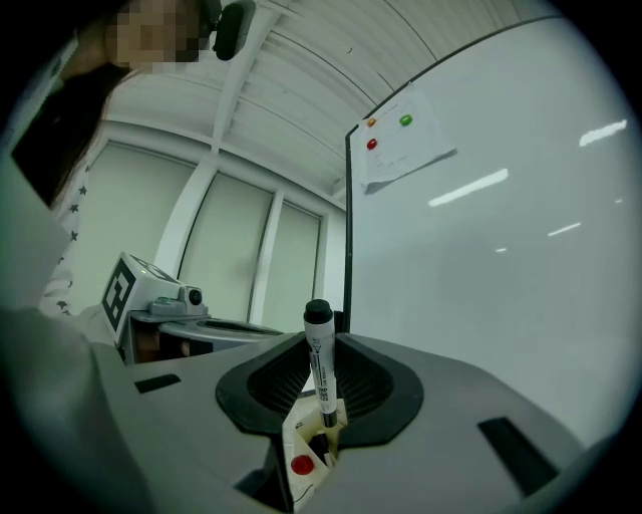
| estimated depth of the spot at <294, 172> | 173 cm |
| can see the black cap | true |
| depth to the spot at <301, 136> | 140 cm |
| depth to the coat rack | coat rack not found |
